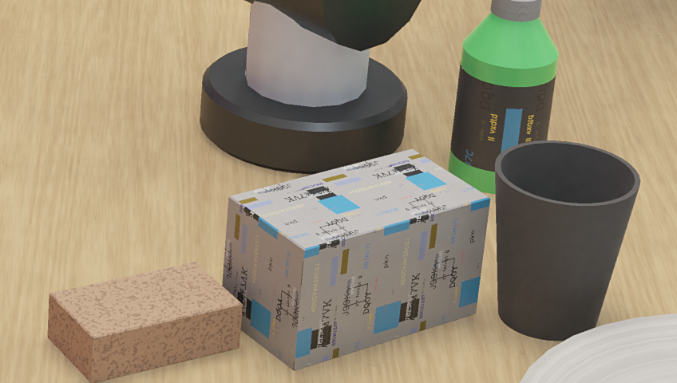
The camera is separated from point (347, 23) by 1.47 metres.
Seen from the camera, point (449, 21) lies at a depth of 1.74 metres.
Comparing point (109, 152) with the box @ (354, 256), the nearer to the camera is the box @ (354, 256).
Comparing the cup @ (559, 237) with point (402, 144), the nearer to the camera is the cup @ (559, 237).
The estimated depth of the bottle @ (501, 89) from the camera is 1.47 metres.
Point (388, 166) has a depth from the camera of 1.36 metres.
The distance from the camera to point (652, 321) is 1.33 metres.
